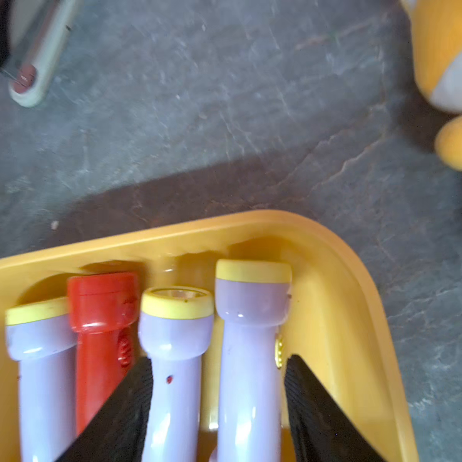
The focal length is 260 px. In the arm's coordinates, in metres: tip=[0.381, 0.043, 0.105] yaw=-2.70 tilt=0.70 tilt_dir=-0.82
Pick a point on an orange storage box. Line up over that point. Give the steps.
Orange storage box: at (336, 329)
Where the gripper would land: (239, 343)
Offset right in the image: about 0.058 m
Offset up in the image: about 0.005 m
Image right, in the arm's axes = (cos(yaw), sin(yaw)) = (cos(-2.70), sin(-2.70)) = (-0.904, -0.427)
Image up, in the arm's axes = (-sin(yaw), cos(yaw)) = (0.427, -0.904)
Move = offset right * image right + offset up * image up = 0.058 * (-0.904, -0.427) + 0.005 * (0.427, -0.904) = (-0.050, -0.029) m
Target = tip + move = (0.381, 0.043) + (-0.050, -0.029) = (0.331, 0.014) m
Length of the move = sqrt((-0.050)^2 + (-0.029)^2) = 0.058 m
Lined up before moving (within 0.02 m)? 0.058 >= 0.02, so no
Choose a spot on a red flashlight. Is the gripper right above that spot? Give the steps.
Red flashlight: at (102, 295)
Where the gripper would land: (239, 343)
Offset right in the image: about -0.085 m
Offset up in the image: about 0.022 m
Image right, in the arm's axes = (cos(yaw), sin(yaw)) = (cos(-2.70), sin(-2.70)) = (-0.904, -0.427)
Image up, in the arm's axes = (-sin(yaw), cos(yaw)) = (0.427, -0.904)
Move = offset right * image right + offset up * image up = -0.085 * (-0.904, -0.427) + 0.022 * (0.427, -0.904) = (0.086, 0.016) m
Target = tip + move = (0.381, 0.043) + (0.086, 0.016) = (0.467, 0.059) m
Length of the move = sqrt(0.086^2 + 0.016^2) = 0.087 m
Lined up (within 0.02 m)? 0.087 >= 0.02, so no
